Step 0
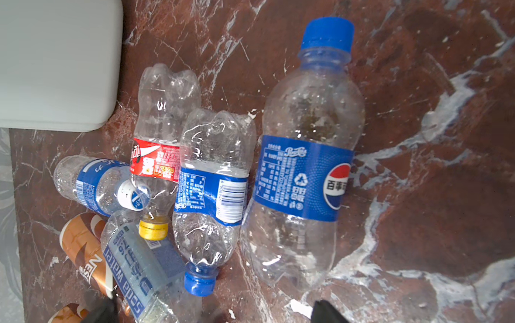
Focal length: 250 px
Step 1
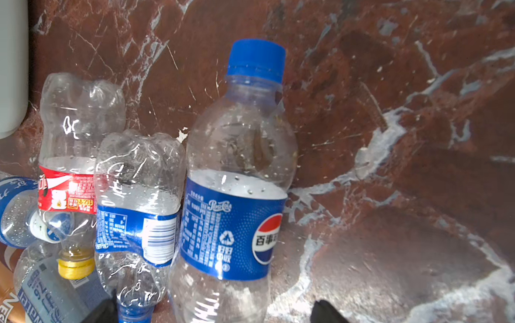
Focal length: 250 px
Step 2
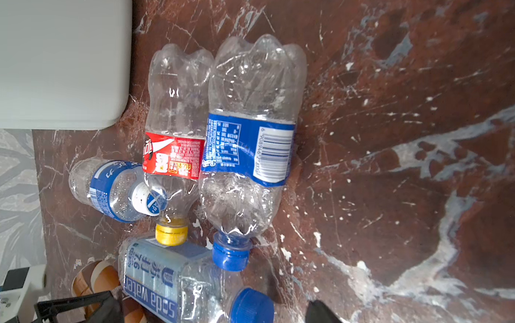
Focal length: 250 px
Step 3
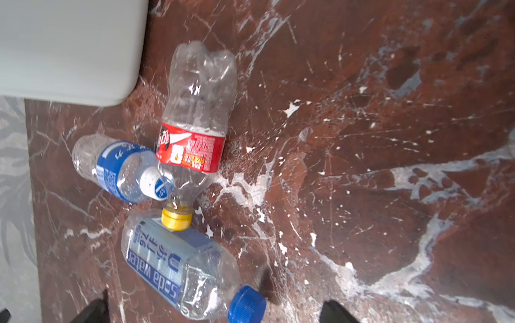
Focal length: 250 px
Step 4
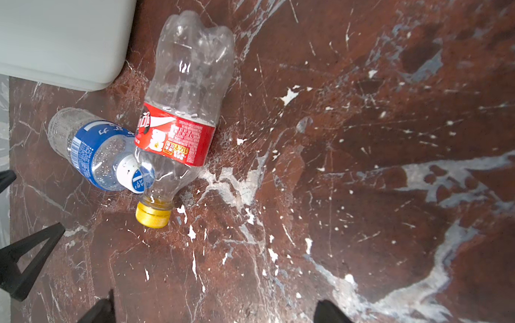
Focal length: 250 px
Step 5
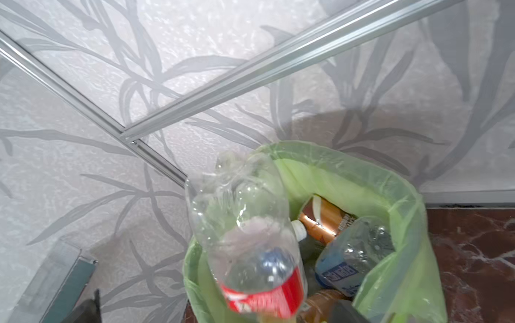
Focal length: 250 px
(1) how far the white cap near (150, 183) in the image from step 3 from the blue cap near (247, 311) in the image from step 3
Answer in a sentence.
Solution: The estimated distance from the blue cap near (247, 311) in the image from step 3 to the white cap near (150, 183) in the image from step 3 is 0.141 meters.
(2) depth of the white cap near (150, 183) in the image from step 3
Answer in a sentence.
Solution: Measured from the camera, the white cap near (150, 183) in the image from step 3 is 0.238 meters away.
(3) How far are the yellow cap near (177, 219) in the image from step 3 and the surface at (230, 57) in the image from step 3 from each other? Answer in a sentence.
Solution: Measured point to point, the yellow cap near (177, 219) in the image from step 3 and the surface at (230, 57) in the image from step 3 are 0.144 meters apart.
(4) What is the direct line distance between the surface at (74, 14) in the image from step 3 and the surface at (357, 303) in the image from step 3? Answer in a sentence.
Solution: The surface at (357, 303) in the image from step 3 lies at a distance from the surface at (74, 14) in the image from step 3 of about 0.346 meters.
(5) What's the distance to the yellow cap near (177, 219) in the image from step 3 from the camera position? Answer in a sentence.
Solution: The yellow cap near (177, 219) in the image from step 3 appears at a camera distance of 0.228 meters.
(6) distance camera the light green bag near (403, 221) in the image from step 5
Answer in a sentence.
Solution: The depth of the light green bag near (403, 221) in the image from step 5 is 0.243 meters.
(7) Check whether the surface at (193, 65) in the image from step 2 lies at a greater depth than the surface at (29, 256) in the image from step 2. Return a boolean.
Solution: false
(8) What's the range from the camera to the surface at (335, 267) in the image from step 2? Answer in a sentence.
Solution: From the lens, the surface at (335, 267) in the image from step 2 is about 0.181 meters away.
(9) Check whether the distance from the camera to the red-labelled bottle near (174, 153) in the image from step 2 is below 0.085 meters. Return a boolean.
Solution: false
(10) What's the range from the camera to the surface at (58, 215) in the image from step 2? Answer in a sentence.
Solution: The surface at (58, 215) in the image from step 2 lies at roughly 0.488 meters from the camera.
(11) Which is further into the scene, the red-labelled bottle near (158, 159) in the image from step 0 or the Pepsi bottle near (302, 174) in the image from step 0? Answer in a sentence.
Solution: Of the red-labelled bottle near (158, 159) in the image from step 0 and the Pepsi bottle near (302, 174) in the image from step 0, the more distant from the viewpoint is the red-labelled bottle.
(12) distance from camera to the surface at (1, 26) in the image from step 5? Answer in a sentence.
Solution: The surface at (1, 26) in the image from step 5 lies at roughly 0.445 meters from the camera.
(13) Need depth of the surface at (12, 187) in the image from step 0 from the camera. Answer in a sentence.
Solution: In camera coordinates, the surface at (12, 187) in the image from step 0 has a depth of 0.598 meters.
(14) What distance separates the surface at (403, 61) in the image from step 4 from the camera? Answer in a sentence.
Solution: The depth of the surface at (403, 61) in the image from step 4 is 0.164 meters.
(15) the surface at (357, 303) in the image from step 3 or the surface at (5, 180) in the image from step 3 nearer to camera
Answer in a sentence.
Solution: Between the surface at (357, 303) in the image from step 3 and the surface at (5, 180) in the image from step 3, the lens is nearest to the surface at (357, 303) in the image from step 3.
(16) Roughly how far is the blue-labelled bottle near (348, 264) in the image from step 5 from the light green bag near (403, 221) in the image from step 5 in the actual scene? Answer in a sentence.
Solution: The segment joining the blue-labelled bottle near (348, 264) in the image from step 5 and the light green bag near (403, 221) in the image from step 5 has a length of 0.116 meters.
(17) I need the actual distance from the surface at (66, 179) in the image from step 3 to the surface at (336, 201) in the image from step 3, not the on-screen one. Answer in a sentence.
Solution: Going straight from the surface at (66, 179) in the image from step 3 to the surface at (336, 201) in the image from step 3 covers 0.500 meters.
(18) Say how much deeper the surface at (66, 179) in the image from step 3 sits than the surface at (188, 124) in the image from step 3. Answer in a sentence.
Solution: Relative to the surface at (188, 124) in the image from step 3, the surface at (66, 179) in the image from step 3 is further back by 0.238 meters.
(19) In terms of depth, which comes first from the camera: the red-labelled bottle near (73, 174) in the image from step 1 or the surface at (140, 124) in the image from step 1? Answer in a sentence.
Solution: Of the red-labelled bottle near (73, 174) in the image from step 1 and the surface at (140, 124) in the image from step 1, nearest the camera position is the red-labelled bottle near (73, 174) in the image from step 1.
